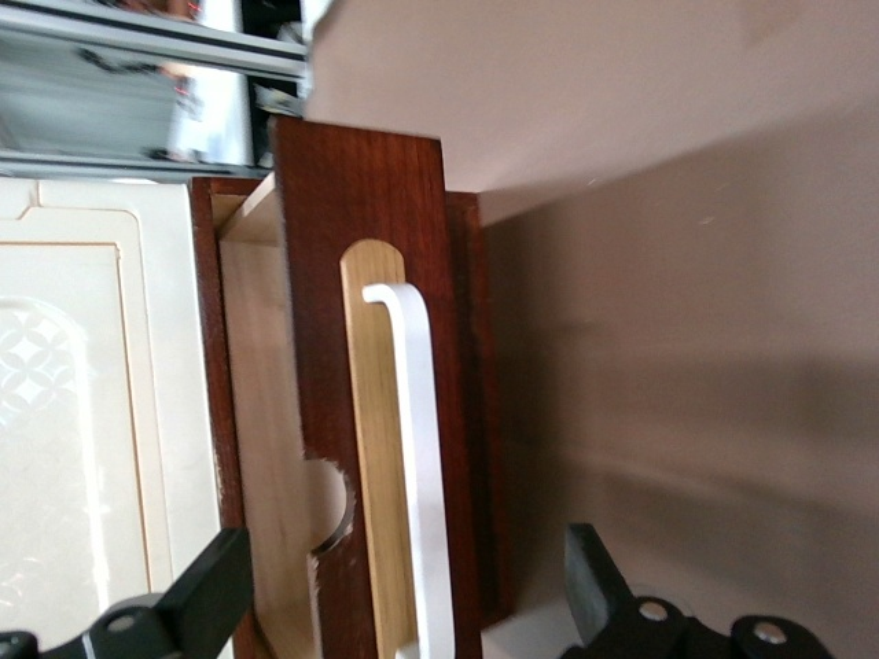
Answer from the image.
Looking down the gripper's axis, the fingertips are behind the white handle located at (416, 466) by 4cm.
